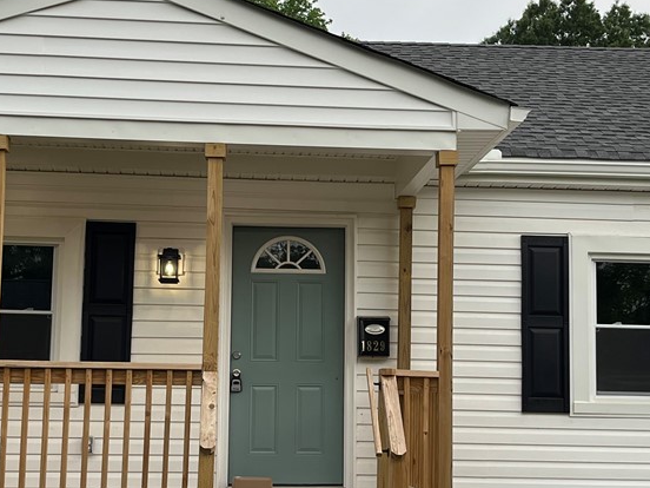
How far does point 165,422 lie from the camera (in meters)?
5.62

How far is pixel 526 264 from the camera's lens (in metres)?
7.49

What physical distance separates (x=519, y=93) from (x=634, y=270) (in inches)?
95.1

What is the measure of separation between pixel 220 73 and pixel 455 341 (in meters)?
2.84

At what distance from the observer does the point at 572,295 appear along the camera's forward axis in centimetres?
751

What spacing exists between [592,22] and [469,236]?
2500cm

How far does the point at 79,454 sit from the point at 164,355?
3.14 ft

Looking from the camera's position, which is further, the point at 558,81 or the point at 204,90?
the point at 558,81

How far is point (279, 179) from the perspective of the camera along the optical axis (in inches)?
295

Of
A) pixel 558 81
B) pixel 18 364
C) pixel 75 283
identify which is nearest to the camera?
pixel 18 364

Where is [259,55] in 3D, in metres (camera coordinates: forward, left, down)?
(5.93, 0.40, -1.14)

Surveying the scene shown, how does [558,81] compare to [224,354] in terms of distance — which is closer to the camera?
[224,354]

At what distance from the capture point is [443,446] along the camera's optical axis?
5756 mm

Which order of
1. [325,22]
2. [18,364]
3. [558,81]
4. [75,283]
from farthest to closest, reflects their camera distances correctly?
[325,22]
[558,81]
[75,283]
[18,364]

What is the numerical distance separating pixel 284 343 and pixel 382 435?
1746 mm

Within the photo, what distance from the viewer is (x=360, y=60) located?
19.5ft

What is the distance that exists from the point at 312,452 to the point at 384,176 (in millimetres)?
2197

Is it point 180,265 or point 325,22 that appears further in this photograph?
point 325,22

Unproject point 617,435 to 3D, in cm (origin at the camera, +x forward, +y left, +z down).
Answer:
(738, -224, 147)

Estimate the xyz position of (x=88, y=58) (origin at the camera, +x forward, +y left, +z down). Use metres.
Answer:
(5.85, 1.42, -1.12)

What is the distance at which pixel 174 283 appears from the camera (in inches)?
288

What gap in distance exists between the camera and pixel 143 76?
5.88 meters

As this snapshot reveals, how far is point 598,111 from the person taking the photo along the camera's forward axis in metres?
8.86
